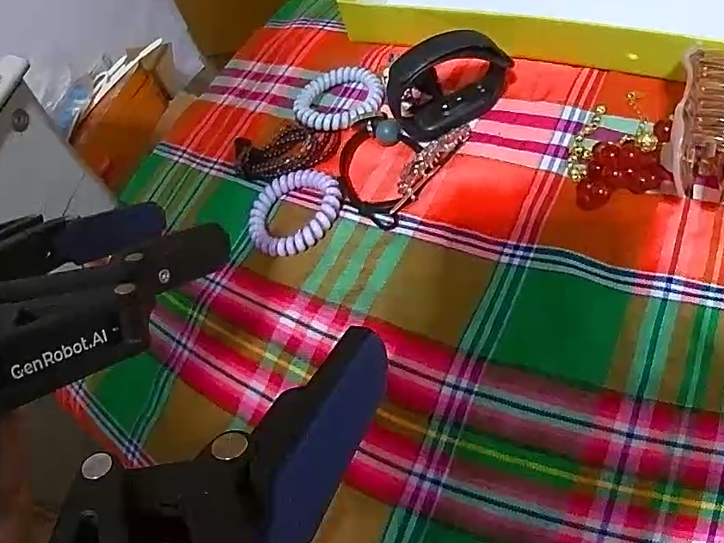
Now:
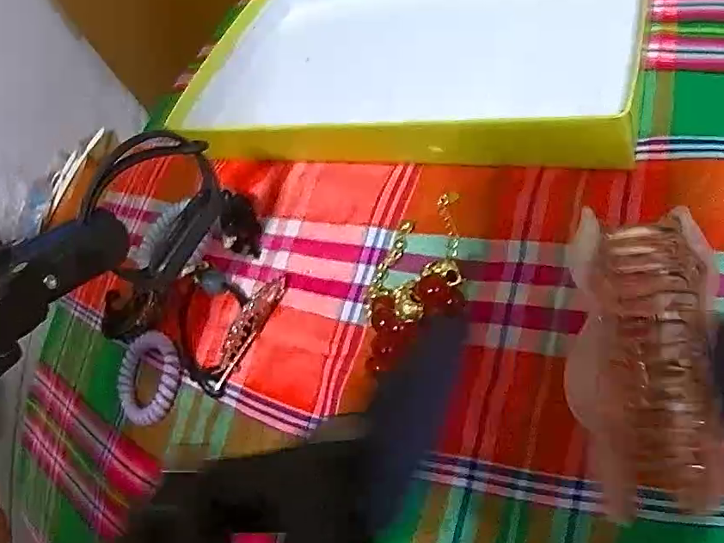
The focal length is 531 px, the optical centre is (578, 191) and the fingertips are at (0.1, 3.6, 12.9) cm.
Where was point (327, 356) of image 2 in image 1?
[525, 196]
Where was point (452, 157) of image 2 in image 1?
[638, 66]
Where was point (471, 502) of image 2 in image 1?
[668, 308]
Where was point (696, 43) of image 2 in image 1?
out of view
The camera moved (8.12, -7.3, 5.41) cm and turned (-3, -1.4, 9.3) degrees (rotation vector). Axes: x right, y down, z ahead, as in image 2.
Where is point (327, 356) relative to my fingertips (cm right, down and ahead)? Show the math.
Same point in image 1: (525, 196)
Lens distortion: too large to triangulate
Estimated depth: about 18.7 cm
Right of the camera: about -10.0 cm
Down from the camera: about 6.6 cm
Offset = (right, down, depth) - fingertips = (-10.0, 6.6, 18.7) - (0.1, 3.6, 12.9) = (-10.1, 3.0, 5.8) cm
Between the fingers? no
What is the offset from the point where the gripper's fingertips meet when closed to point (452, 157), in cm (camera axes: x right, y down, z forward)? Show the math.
Same point in image 1: (638, 66)
Lens distortion: small
With the camera's turn undone = (638, 66) rotated by (3, 1.4, -9.3) degrees = (628, 27)
Disparity in x = 628 - 452 = 176 px
Pixels from centre = 628 - 578 = 50 px
Depth = (focal length * move right - pixels from centre * move ahead) / disparity = (531 * 8.12 - 50 * 5.41) / 176 = (4311.72 - 270.5) / 176 = 4041.22 / 176 = 23.0 cm
Right of the camera = (x - centre x) * depth / focal length = (452 - 578) * 23.0 / 531 = -5.5 cm
Down from the camera = (y - centre y) * depth / focal length = (157 - 191) * 23.0 / 531 = -1.5 cm
Offset = (right, down, depth) - fingertips = (-5.5, -1.5, 23.0) - (0.1, 3.6, 12.9) = (-5.6, -5.1, 10.1) cm
Between the fingers? no
